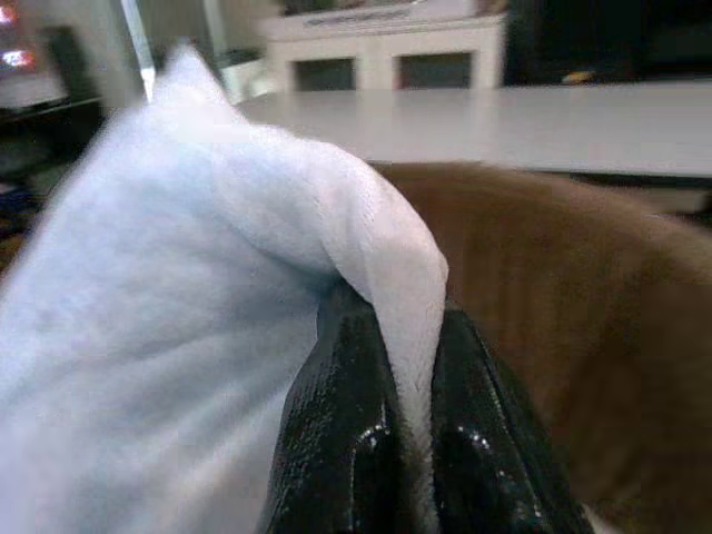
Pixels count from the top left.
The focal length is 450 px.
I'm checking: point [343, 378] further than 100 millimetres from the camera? Nope.
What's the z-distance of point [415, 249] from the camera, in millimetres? Looks like 72 millimetres.
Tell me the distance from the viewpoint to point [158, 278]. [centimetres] Depth: 10.6 centimetres.
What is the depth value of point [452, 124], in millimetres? It's 891 millimetres away.
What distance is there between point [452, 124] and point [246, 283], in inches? I'd say 34.0 inches.
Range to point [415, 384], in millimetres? Estimated at 65 millimetres.
